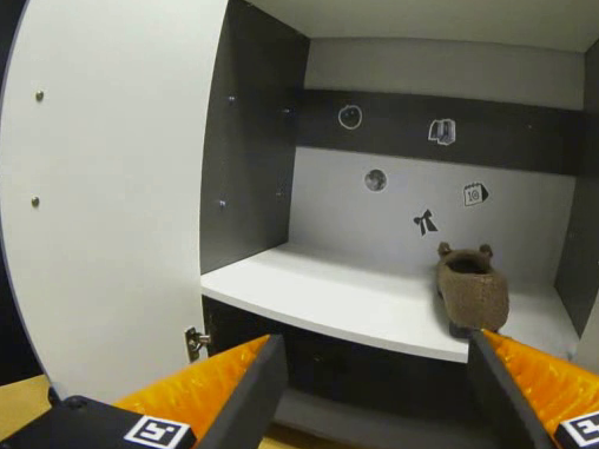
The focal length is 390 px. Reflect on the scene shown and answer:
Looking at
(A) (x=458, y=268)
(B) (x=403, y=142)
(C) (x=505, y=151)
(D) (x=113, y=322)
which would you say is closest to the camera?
(D) (x=113, y=322)

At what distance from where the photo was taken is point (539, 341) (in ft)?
1.156

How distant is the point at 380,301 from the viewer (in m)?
0.491

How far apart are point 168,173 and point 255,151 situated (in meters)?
0.198

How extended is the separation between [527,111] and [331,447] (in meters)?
0.712

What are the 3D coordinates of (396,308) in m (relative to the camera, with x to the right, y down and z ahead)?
(0.122, 0.127, 0.469)

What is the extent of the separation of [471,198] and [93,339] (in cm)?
58.9

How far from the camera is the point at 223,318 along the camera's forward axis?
1.845 ft

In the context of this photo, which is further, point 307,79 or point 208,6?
point 307,79

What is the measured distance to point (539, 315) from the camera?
42.0 cm

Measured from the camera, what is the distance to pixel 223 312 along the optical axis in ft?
1.842

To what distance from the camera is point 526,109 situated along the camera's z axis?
49.5cm

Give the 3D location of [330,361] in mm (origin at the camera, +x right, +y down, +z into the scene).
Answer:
(44, 275, 622)

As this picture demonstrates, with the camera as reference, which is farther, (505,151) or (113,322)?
(505,151)

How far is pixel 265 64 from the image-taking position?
0.552 metres

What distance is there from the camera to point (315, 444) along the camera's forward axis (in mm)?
533

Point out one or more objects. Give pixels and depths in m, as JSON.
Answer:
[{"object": "shoe cabinet", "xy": [429, 6], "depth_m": 0.400}]

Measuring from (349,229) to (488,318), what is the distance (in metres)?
0.359
